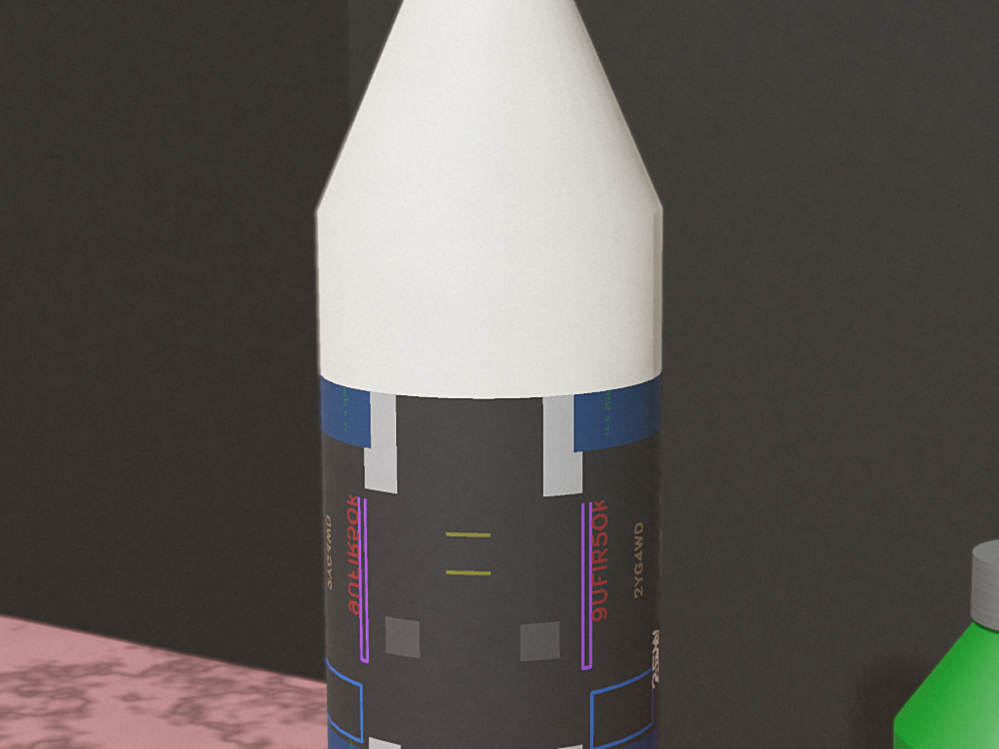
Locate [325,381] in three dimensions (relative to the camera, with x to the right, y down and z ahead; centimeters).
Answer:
(-3.8, 0.2, 47.6)

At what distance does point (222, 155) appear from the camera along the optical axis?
3174 mm

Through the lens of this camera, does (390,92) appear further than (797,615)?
No

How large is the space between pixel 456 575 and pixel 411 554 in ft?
0.035

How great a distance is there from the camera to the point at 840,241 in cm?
95.1

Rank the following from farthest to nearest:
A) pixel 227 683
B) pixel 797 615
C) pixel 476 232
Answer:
pixel 797 615
pixel 227 683
pixel 476 232

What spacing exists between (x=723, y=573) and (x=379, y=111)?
579mm

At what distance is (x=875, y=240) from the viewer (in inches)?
37.09

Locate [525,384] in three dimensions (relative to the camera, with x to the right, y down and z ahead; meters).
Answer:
(0.005, 0.002, 0.450)

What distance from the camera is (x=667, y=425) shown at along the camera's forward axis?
101.3cm

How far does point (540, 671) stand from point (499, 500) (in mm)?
38

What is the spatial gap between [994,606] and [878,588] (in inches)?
21.28

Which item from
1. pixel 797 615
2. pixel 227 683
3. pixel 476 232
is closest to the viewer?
pixel 476 232

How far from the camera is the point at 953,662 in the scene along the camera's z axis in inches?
17.27

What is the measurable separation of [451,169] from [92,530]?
298.1cm

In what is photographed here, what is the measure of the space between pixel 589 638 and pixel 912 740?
0.072 metres

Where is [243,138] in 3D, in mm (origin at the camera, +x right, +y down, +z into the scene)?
(-371, -341, 3158)

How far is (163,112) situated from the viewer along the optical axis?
3.198 m

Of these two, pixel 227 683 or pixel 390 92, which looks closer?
pixel 390 92

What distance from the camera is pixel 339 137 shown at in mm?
3105

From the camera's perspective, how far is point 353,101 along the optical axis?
3.578 feet

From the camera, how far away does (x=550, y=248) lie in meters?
0.447
